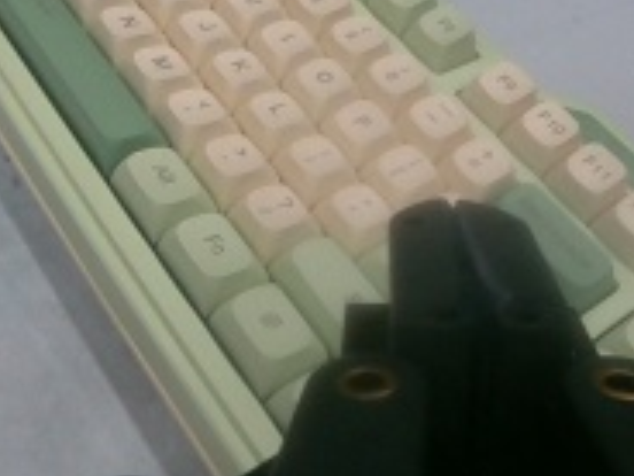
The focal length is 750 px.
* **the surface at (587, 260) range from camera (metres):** 0.184
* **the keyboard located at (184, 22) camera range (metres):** 0.220
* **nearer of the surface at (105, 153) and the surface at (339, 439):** surface at (339, 439)
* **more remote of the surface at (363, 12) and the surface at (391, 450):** surface at (363, 12)
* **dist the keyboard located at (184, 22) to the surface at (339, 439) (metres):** 0.178
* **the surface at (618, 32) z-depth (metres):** 0.322
